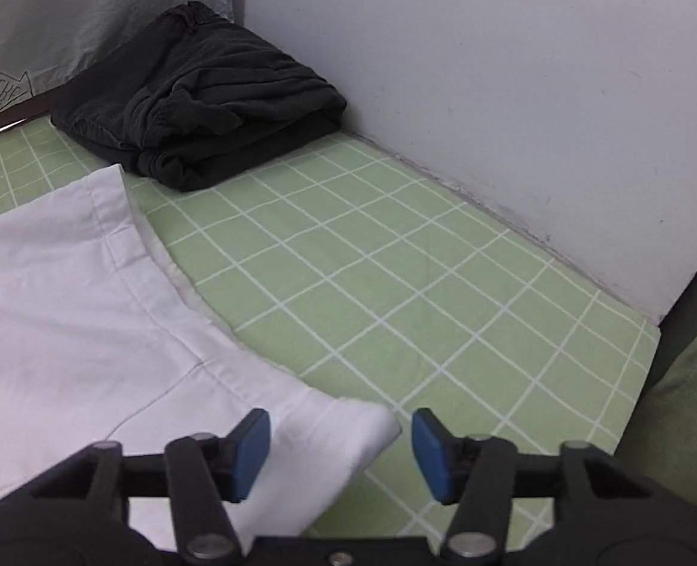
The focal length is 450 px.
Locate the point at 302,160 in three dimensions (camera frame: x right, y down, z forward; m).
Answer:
(-0.042, -0.113, 0.401)

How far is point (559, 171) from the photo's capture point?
0.32 meters

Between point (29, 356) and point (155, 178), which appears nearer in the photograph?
point (29, 356)

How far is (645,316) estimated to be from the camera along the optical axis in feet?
0.99

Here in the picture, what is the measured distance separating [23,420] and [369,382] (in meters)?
0.18

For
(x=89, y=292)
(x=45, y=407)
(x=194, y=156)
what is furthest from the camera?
(x=194, y=156)

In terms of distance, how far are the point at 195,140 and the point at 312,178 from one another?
0.11 metres

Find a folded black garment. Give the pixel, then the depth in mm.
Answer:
(197,95), 326 mm

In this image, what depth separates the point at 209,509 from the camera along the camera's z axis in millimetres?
63

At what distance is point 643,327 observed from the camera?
0.952 ft

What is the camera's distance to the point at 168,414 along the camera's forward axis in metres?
0.17

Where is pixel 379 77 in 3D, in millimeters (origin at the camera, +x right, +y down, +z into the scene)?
(31, -201, 403)

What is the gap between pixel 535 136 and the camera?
0.32 m

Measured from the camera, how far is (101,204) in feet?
0.86

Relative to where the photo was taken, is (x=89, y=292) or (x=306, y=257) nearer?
(x=89, y=292)

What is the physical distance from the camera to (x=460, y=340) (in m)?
0.26

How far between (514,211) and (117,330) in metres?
0.32

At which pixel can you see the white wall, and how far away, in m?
[515,41], 0.290 m

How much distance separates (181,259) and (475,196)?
25.6 centimetres
